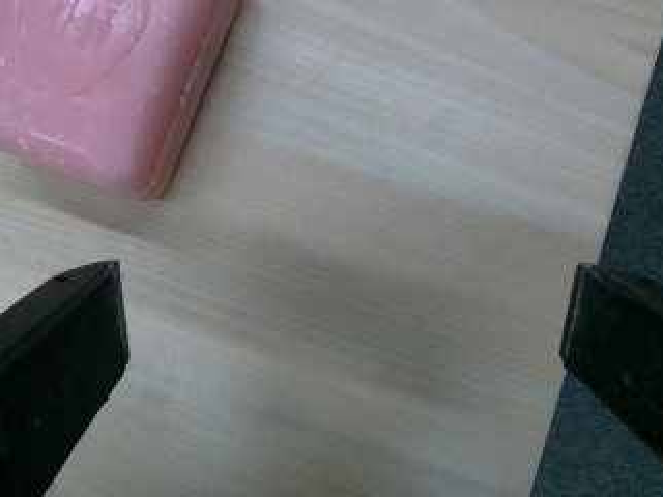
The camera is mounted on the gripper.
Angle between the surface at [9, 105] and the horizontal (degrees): 2
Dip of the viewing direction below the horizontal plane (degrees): 86
